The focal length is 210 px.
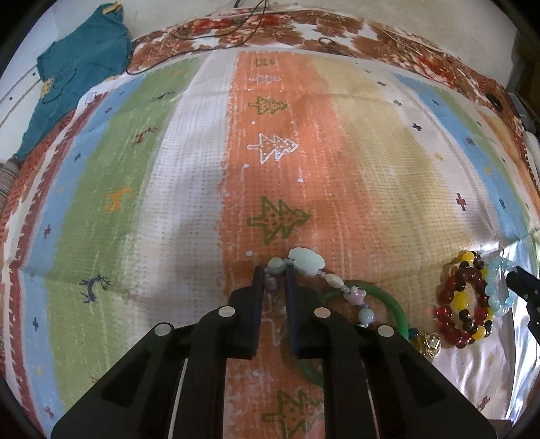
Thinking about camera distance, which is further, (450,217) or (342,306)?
(450,217)

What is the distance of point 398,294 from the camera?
4.74 inches

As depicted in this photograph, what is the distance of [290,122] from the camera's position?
18.9 centimetres

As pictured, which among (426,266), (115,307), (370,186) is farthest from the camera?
(370,186)

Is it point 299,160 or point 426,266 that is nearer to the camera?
point 426,266

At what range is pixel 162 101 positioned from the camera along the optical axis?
0.698 feet

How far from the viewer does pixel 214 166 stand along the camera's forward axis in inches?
6.37

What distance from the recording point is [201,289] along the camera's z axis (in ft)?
0.39

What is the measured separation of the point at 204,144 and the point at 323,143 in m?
0.11

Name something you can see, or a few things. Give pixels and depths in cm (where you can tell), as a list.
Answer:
- teal garment (78,67)
- striped patterned cloth (188,169): 16.1 cm
- brown floral bedcover (304,29)
- pastel charm bracelet (306,261)
- green bangle (387,300)
- thin black cable (203,36)

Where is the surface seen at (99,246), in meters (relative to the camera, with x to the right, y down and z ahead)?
(-0.144, 0.019, 0.125)

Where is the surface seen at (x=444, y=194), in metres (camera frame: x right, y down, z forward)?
(0.171, -0.028, 0.154)

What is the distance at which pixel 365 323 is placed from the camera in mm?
109

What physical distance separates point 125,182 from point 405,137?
0.984 feet

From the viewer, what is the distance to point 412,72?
342 mm

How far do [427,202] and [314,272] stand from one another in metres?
0.13

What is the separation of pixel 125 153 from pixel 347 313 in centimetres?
25.1

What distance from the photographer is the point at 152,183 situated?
0.15 m
